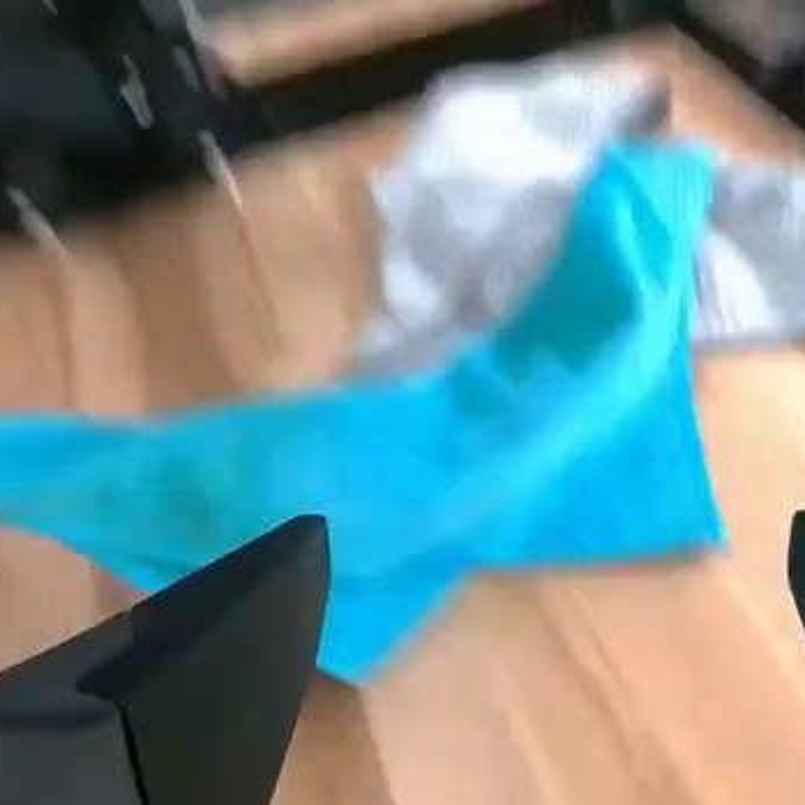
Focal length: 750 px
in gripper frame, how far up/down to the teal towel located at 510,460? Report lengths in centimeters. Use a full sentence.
In the tool frame, the vertical correction needed to align with the teal towel located at 510,460 is 6.3cm down.
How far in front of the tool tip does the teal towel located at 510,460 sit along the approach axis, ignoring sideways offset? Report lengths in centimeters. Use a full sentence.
Along where the gripper points, the separation between its tips and the teal towel located at 510,460 is 17.4cm.
